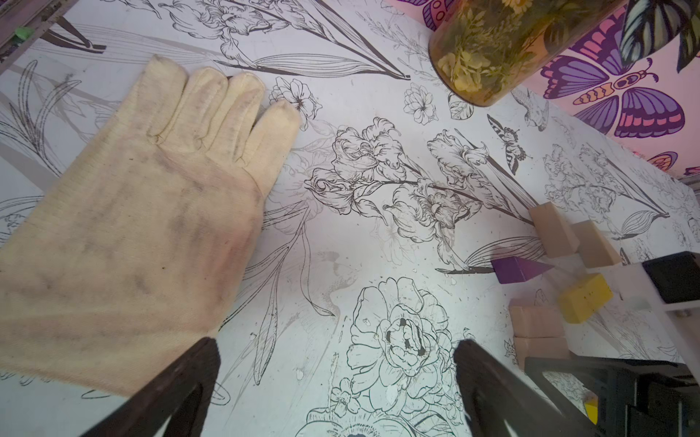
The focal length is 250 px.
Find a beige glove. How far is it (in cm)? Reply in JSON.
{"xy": [132, 234], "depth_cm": 17.2}
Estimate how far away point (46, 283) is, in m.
0.150
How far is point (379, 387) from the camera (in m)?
0.200
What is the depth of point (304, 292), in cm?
20.4
